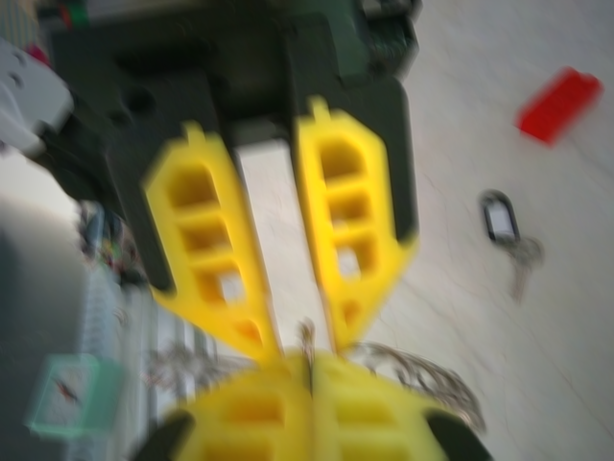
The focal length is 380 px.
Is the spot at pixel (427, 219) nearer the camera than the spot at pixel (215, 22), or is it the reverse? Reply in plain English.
The spot at pixel (215, 22) is nearer the lens.
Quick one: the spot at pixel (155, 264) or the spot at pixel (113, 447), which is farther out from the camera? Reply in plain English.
the spot at pixel (113, 447)
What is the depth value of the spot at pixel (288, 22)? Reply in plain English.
About 8.6 cm.
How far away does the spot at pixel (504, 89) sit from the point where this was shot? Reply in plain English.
It's roughly 37.0 cm from the lens.
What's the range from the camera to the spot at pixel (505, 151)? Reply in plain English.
33.9 cm.
